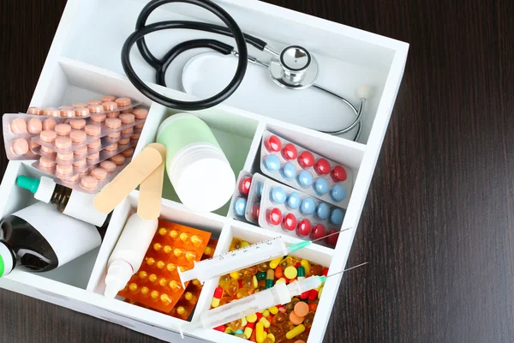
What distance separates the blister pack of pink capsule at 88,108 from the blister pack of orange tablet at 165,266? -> 5.9 in
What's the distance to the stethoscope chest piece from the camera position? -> 34.0 in
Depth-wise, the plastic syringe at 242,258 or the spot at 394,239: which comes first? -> The plastic syringe at 242,258
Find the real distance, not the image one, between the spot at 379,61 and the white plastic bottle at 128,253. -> 11.1 in
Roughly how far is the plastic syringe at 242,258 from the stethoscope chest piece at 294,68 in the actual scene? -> 7.1 in
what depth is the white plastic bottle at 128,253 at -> 31.8 in
